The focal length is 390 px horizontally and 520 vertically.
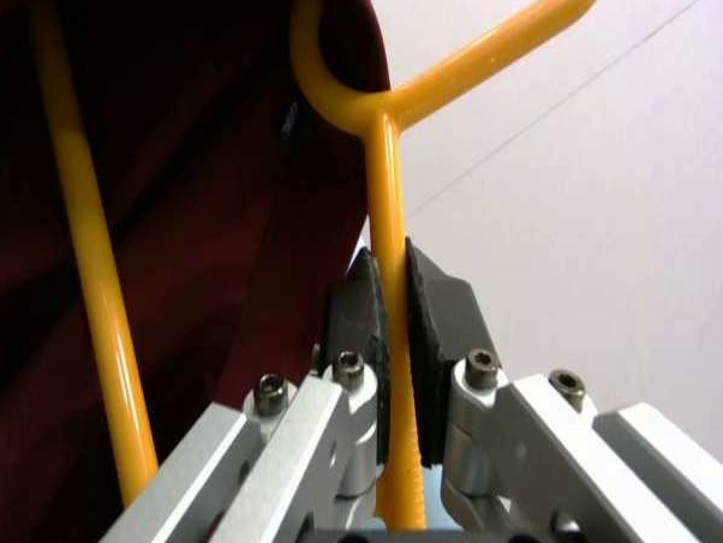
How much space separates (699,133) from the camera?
1.903 ft

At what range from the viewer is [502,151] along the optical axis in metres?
0.631

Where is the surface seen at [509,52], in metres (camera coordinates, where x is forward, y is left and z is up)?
(0.127, -0.048, 0.053)

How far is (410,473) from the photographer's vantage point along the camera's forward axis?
11.5cm

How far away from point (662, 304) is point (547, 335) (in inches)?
6.07

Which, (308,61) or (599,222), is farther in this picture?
(599,222)

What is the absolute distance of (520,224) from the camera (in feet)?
1.973

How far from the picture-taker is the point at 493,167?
629 mm

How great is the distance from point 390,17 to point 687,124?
48.9 centimetres

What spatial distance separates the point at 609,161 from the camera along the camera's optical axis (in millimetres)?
596

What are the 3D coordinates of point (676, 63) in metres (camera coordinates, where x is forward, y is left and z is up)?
(0.608, -0.483, 0.239)

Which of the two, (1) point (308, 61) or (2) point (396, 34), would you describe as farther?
(2) point (396, 34)

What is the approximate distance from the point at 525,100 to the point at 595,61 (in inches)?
4.58

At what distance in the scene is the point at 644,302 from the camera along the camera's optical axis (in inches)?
21.45

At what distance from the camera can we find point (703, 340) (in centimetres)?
52.2

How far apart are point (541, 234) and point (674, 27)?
0.330m
